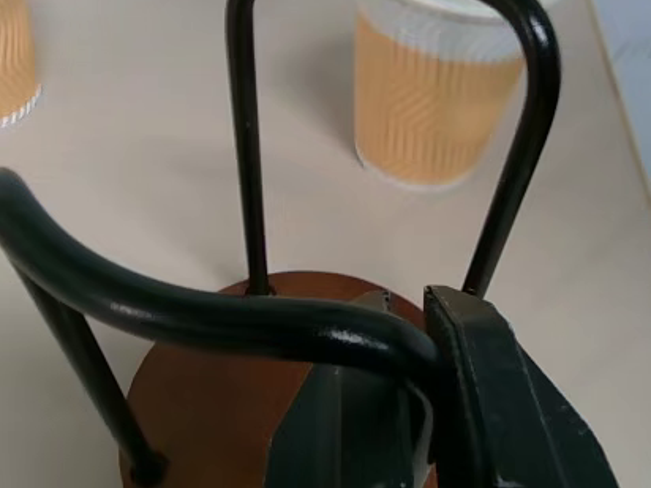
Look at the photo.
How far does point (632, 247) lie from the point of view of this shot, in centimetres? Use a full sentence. The z-distance from the camera to point (632, 247) is 25.0 cm.
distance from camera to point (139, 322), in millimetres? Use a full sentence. Looking through the camera, point (139, 322) is about 62 mm away.
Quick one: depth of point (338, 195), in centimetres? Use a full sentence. The estimated depth of point (338, 195) from the camera is 25.6 cm.
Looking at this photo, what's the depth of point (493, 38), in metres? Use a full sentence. The z-distance from the camera to point (493, 38) is 0.198 m.
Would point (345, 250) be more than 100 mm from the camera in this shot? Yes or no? yes
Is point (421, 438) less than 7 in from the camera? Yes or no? yes
